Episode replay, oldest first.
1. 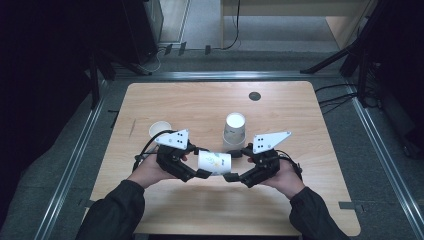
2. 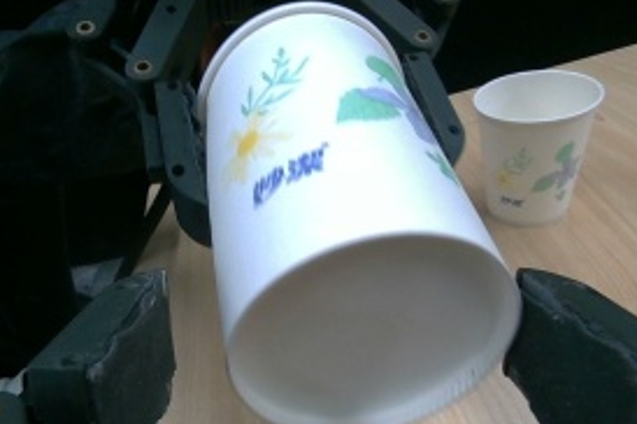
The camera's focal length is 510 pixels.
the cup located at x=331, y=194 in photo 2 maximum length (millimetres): 89
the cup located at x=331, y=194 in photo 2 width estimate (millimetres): 46
